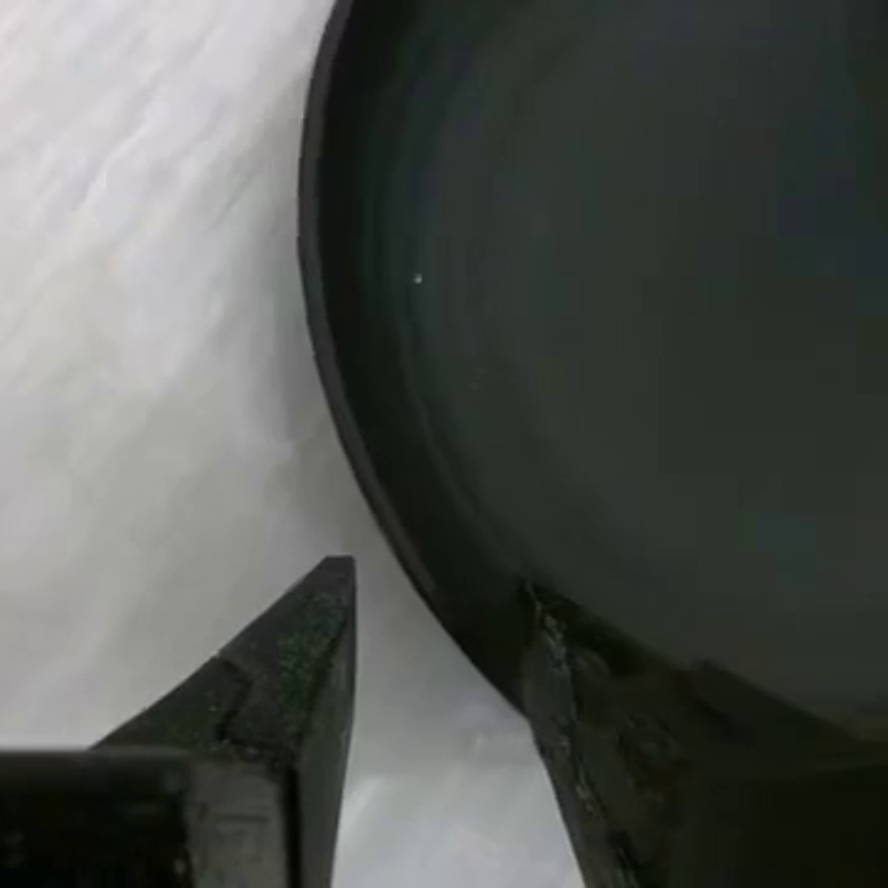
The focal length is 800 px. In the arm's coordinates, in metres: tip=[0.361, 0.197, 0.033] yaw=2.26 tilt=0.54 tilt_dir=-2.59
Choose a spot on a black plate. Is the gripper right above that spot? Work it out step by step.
Black plate: at (719, 275)
Where the gripper would land: (413, 584)
Gap right in the image ≈ 0.061 m
Gap up in the image ≈ 0.056 m
Image right, in the arm's axes = (cos(yaw), sin(yaw)) = (cos(2.26), sin(2.26)) = (-0.636, 0.772)
Image up, in the arm's axes = (-sin(yaw), cos(yaw)) = (-0.772, -0.636)
Move = gap right × image right + gap up × image up = 0.061 × (-0.636, 0.772) + 0.056 × (-0.772, -0.636) = (-0.082, 0.011) m
Goal = tip + move = (0.361, 0.197) + (-0.082, 0.011) = (0.279, 0.208) m
Distance to move = √((-0.082)² + 0.011²) = 0.083 m
Lined up (within 0.02 m)? 0.083 ≥ 0.02, so no
